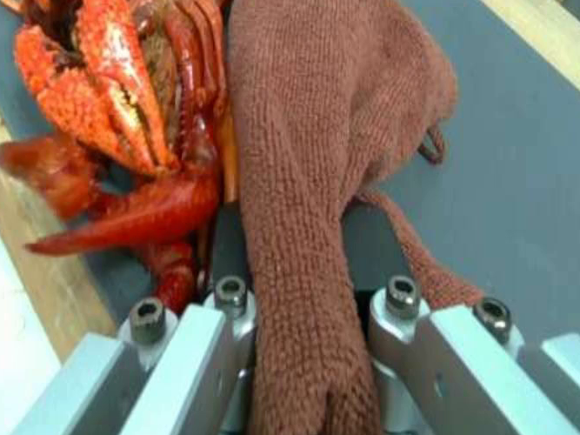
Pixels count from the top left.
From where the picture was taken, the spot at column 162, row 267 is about 10.7 cm away.
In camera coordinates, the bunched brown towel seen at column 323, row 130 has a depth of 11.0 cm.
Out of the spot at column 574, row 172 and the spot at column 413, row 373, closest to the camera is the spot at column 413, row 373.
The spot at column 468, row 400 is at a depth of 7.2 cm.
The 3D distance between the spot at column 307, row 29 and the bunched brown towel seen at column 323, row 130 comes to 2.7 cm.
